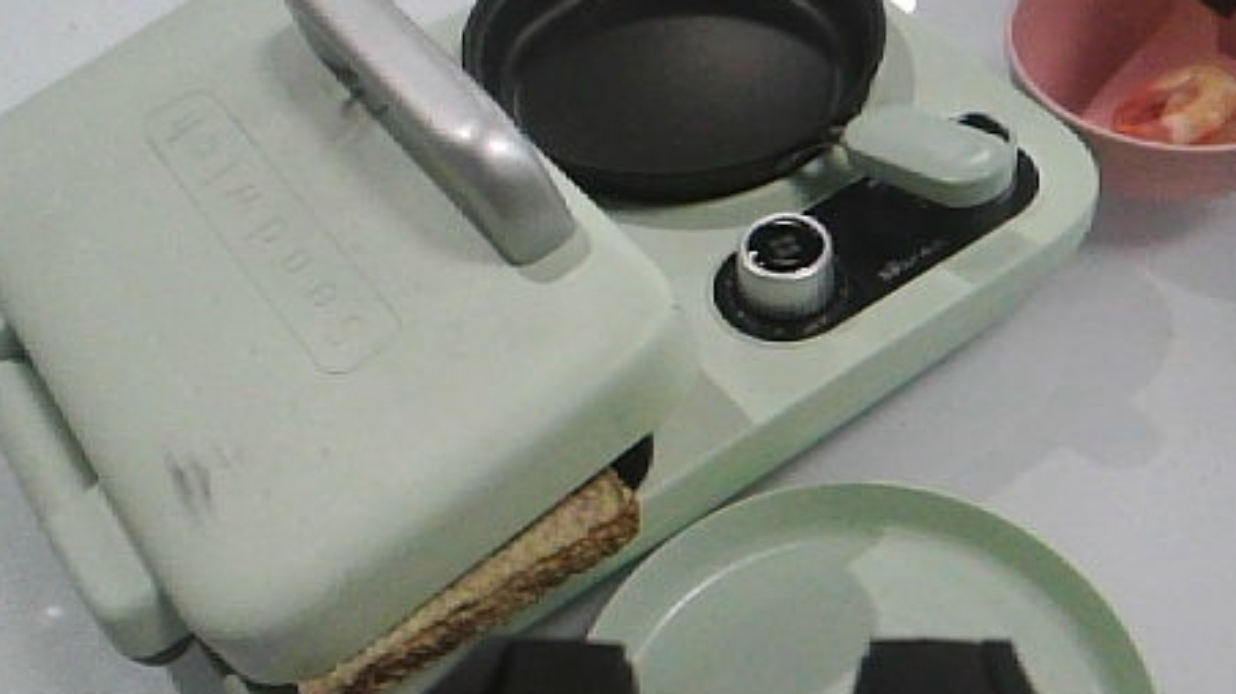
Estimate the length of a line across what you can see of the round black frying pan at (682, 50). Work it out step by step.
Real size ≈ 16.4 cm
Opposite edges: (463, 53), (881, 53)
Size in pixels = 881 − 463 = 418 px
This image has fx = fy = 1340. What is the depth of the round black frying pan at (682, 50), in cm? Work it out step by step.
Distance = focal length × real size ÷ size in pixels = 1340 × 16.4 ÷ 418 = 52.6 cm
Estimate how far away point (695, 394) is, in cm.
44.2
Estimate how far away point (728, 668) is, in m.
0.442
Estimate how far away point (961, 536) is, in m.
0.460
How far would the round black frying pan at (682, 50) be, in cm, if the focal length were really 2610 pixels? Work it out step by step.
Distance = focal length × real size ÷ size in pixels = 2610 × 16.4 ÷ 418 = 102.4 cm
